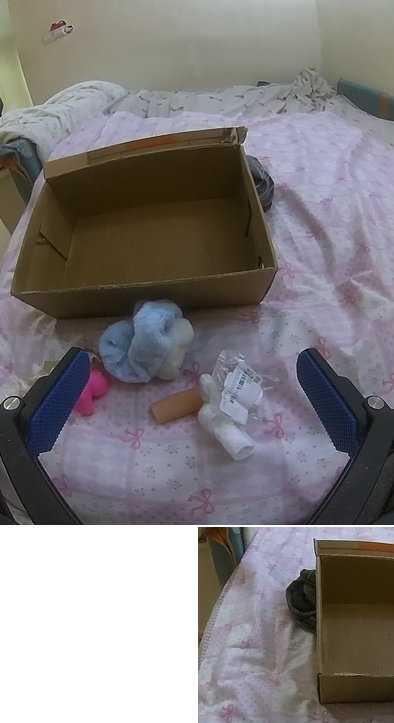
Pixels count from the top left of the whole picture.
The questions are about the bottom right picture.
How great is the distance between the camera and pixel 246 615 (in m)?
0.42

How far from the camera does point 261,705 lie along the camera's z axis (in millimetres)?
268

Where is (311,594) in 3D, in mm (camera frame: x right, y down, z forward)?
(27, -56, 401)

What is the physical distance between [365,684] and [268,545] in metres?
0.52

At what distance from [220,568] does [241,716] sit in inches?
18.04

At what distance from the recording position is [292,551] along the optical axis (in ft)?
2.04

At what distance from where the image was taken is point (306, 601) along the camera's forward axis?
409 mm

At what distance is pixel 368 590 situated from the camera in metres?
0.35

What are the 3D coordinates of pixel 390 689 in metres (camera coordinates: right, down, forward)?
(0.105, 0.068, 0.221)

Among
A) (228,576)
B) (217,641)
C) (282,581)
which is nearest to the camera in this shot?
(217,641)

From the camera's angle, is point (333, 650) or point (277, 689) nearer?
point (277, 689)

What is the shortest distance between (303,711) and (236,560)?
1.506ft

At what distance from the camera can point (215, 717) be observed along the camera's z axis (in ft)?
0.88

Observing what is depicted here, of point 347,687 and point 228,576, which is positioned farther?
point 228,576

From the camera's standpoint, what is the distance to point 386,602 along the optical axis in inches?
14.53

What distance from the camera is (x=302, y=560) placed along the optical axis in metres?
0.60

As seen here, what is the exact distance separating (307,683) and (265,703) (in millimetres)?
65

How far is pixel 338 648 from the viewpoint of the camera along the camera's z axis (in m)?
0.33

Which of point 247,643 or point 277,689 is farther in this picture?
point 247,643

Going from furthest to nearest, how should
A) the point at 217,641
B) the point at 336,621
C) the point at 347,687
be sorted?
the point at 217,641 → the point at 336,621 → the point at 347,687

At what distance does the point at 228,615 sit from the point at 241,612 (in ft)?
0.12

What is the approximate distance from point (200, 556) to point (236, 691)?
0.67 m

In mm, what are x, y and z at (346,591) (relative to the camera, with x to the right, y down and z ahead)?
(81, -57, 358)
